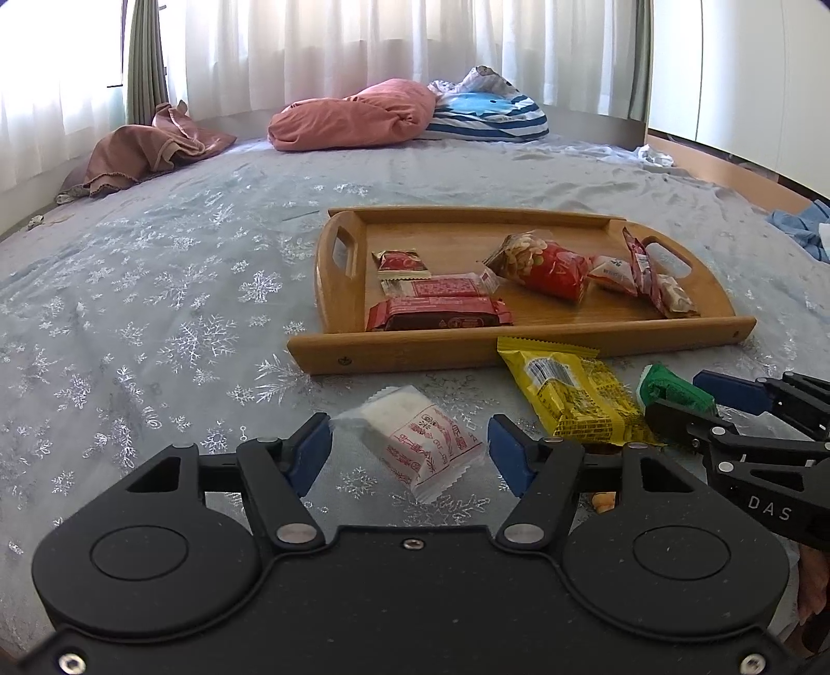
**Question:** In terms of the image's left and right, which way does the pink garment at (393, 111) go to reach the red snack packet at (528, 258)?
**Answer:** Right.

**Question:** Relative to the red snack packet at (528, 258), how far left/right, up/down and forward/back is the wooden tray at (454, 240), using the camera's directions? (Unit: cm)
**Answer:** Left 4.6 cm, up 3.5 cm, forward 10.0 cm.

**Question:** Hey, the place where the wooden tray at (454, 240) is: how would the small white sachet at (428, 450) have to move to get there, in the camera's left/right, up/down and forward/back? (Unit: cm)
**Answer:** Right 3.4 cm, up 13.0 cm, forward 24.2 cm.

**Question:** Toward the small white sachet: does the pink garment at (393, 111) go closer to the camera or farther from the camera?
**Answer:** Closer.

**Question:** In the image, does the pink garment at (393, 111) appear up or down from the red snack packet?
**Answer:** Up.

